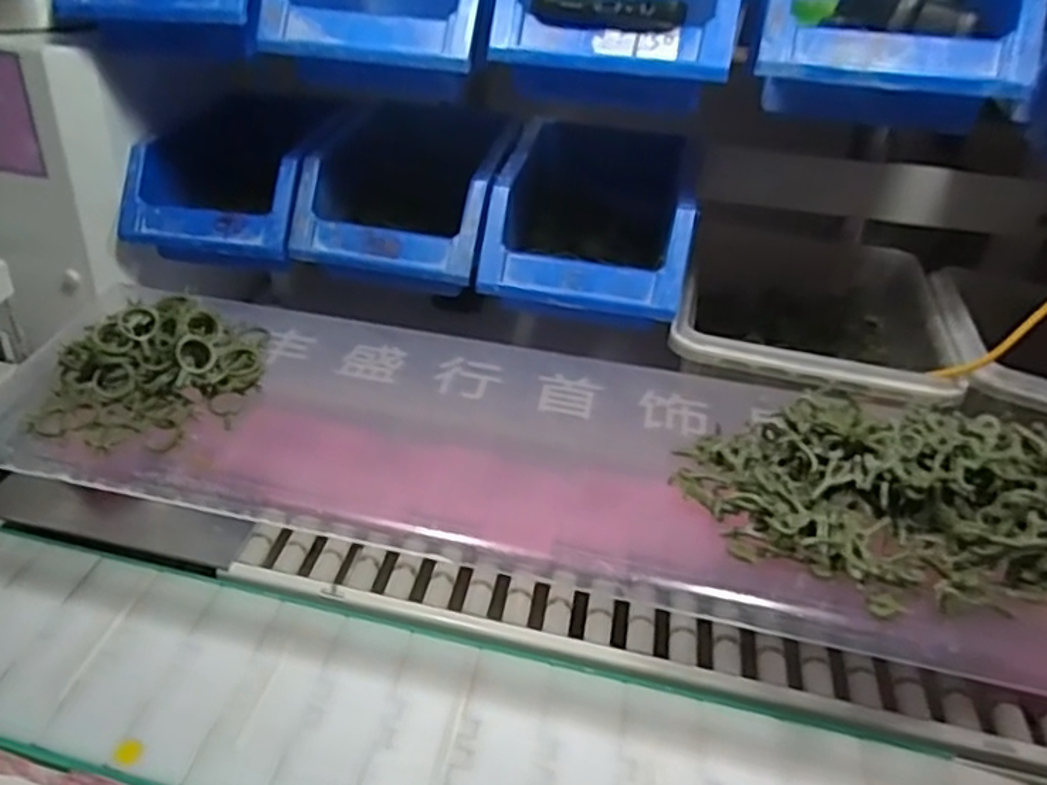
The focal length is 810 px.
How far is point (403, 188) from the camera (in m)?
0.53
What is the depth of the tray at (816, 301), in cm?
55.8
